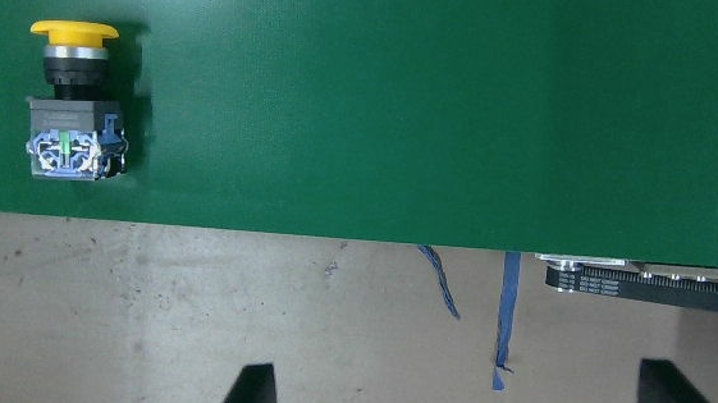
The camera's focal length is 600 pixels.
### If I want the fingers aimed exactly at the yellow cap, how do I shift them without going forward, in inches? Format: JSON Use signs: + is left and down.
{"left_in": 7.3, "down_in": -4.2}

### I want to know how far the yellow cap is from the camera. In inches, please. Format: JSON
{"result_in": 11.7}

